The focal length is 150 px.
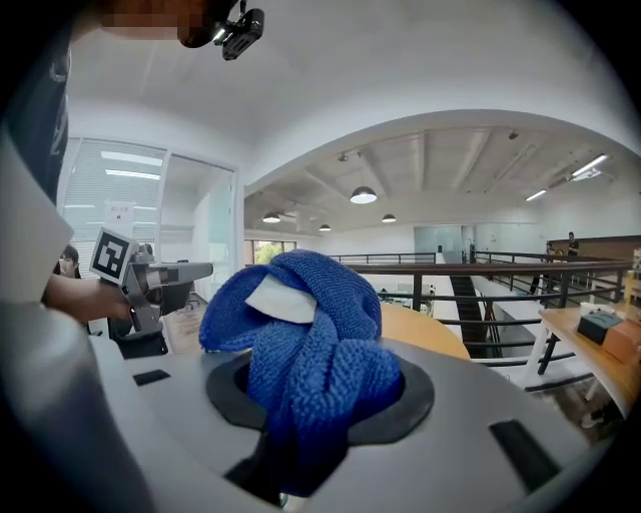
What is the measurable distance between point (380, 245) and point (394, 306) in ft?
18.261

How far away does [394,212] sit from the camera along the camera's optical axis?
5614 mm

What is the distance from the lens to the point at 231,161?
67.65 inches

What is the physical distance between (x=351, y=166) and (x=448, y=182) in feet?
12.299

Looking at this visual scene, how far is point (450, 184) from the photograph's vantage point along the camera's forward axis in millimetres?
4285

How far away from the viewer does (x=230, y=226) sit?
6.008 feet

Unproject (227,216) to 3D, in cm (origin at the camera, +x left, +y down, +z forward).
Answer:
(129.7, -57.4, 186.3)

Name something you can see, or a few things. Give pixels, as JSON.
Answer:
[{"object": "cloth", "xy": [300, 340]}]

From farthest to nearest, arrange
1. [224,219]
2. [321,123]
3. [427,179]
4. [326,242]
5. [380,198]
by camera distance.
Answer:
[326,242] → [380,198] → [427,179] → [224,219] → [321,123]

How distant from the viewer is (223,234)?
75.93 inches

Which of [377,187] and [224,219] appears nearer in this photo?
[224,219]

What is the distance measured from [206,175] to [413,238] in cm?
639.8

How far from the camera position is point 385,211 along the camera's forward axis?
575.3 centimetres

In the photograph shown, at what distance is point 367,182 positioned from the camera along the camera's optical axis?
4.632m

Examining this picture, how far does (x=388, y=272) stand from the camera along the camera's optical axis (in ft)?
3.554

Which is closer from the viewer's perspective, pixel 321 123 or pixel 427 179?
pixel 321 123

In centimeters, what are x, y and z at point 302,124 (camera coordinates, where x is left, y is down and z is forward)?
(21.3, -151.9, 138.7)

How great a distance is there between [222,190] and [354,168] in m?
3.497
